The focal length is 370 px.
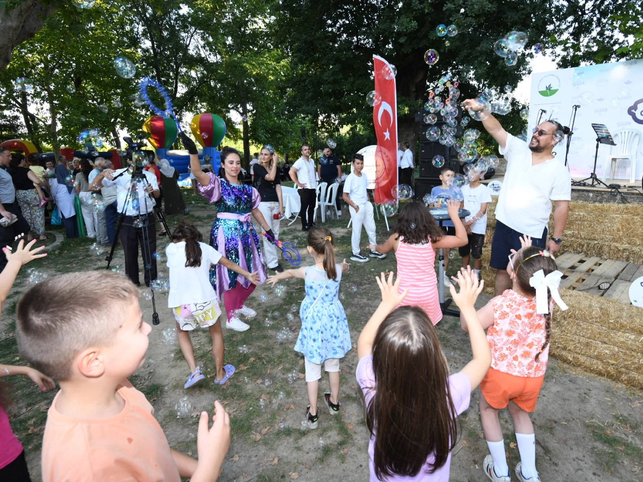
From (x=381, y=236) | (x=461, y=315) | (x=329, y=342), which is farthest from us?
(x=381, y=236)

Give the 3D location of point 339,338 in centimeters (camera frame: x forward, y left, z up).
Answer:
(316, -15, -84)

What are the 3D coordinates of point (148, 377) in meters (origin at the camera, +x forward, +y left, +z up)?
(4.06, 1.96, -1.54)

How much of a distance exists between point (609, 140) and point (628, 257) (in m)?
6.44

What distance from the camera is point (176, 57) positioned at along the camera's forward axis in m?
22.0

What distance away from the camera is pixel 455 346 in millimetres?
4473

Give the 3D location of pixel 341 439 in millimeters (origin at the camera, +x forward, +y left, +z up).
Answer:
(3125, -167, -1698)

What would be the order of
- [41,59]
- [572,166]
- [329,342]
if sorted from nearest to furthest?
[329,342] → [572,166] → [41,59]

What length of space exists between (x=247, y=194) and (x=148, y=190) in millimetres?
2334

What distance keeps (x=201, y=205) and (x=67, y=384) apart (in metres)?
14.7

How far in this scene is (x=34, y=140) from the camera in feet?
63.1

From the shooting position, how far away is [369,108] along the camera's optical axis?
17219 mm

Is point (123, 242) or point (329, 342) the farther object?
point (123, 242)

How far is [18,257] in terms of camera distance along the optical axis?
1.95 meters

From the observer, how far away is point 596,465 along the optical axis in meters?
2.85

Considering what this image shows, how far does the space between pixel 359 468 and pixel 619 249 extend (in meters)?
6.48

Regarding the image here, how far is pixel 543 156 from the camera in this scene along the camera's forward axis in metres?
3.81

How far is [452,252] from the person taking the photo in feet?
27.2

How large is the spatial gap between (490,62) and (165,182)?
13.7m

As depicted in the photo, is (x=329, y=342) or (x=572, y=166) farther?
(x=572, y=166)

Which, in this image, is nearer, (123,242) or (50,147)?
(123,242)

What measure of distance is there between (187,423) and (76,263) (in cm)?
636

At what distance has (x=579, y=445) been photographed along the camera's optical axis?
305 cm
